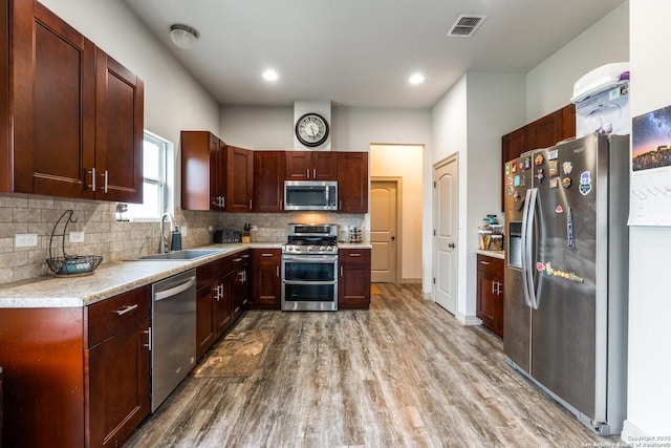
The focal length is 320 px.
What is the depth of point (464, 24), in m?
2.85
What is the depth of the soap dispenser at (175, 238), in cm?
325.8
